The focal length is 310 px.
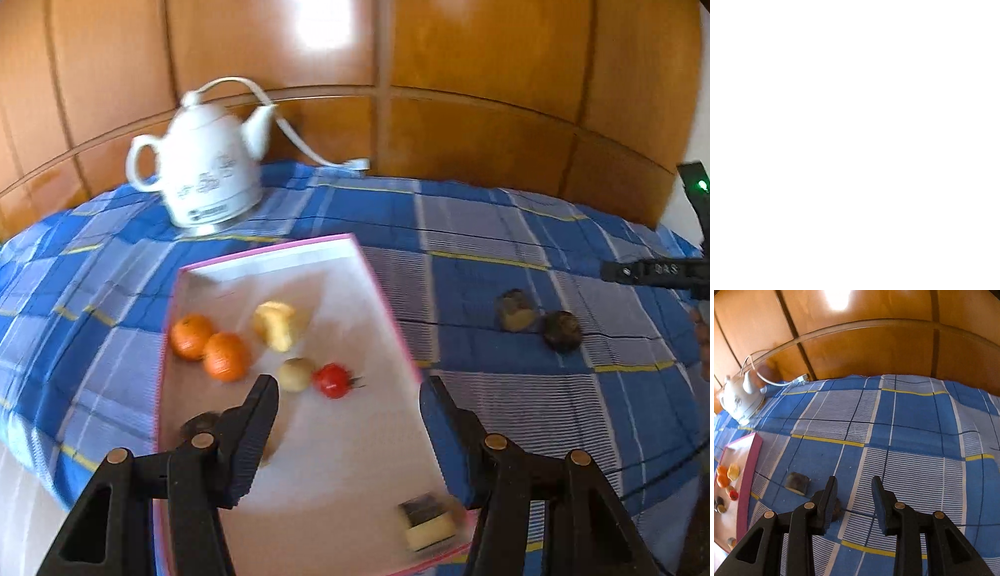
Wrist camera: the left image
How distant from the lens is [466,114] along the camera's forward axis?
444 mm

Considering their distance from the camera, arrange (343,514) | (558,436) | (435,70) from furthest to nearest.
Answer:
(435,70), (558,436), (343,514)

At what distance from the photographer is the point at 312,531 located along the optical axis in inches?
5.73

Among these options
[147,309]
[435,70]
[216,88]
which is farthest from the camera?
[216,88]

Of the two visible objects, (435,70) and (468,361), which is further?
(435,70)

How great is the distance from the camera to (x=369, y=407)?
21.2 cm

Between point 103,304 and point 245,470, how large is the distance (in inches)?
13.53

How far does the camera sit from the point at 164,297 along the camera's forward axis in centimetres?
30.1

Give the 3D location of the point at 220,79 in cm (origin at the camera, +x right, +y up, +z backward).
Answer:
(-23.7, 37.6, -41.1)

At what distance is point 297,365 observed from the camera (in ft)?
0.694

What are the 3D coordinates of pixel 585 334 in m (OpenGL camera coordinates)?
(0.258, -0.049, -0.267)

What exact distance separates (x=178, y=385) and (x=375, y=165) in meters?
0.480

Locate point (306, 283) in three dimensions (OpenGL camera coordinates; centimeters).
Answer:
(-4.9, 0.5, -30.7)

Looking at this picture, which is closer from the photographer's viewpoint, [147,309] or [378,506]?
[378,506]

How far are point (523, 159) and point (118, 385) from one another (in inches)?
27.51

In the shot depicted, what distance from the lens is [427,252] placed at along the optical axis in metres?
0.358

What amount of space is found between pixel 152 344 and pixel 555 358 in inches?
15.69

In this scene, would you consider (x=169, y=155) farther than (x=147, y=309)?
Yes

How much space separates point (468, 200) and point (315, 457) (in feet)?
1.421

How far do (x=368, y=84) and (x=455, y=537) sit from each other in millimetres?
576

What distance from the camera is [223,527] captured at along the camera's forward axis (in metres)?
0.140

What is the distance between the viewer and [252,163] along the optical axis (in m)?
0.387

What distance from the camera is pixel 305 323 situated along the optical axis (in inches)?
10.63
